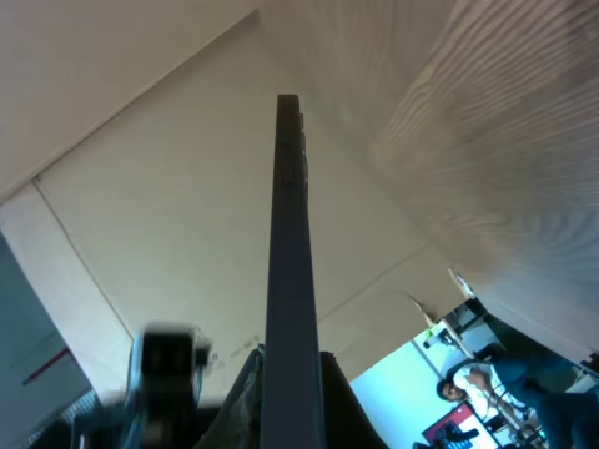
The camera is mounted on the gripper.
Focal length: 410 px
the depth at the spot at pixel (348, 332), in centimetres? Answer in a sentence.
From where the picture was taken, the spot at pixel (348, 332) is about 93.9 cm away.
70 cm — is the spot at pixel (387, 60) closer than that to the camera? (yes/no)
Yes
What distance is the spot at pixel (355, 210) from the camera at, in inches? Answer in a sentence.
From the viewpoint of this photo, the spot at pixel (355, 210) is 36.6 in away.
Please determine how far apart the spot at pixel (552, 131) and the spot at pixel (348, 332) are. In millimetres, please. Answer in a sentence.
The real-world distance between the spot at pixel (552, 131) and the spot at pixel (348, 332) is approximately 753 mm.
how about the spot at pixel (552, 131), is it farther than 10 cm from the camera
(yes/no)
Yes
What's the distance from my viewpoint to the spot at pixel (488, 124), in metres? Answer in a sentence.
The depth of the spot at pixel (488, 124) is 0.320 m.
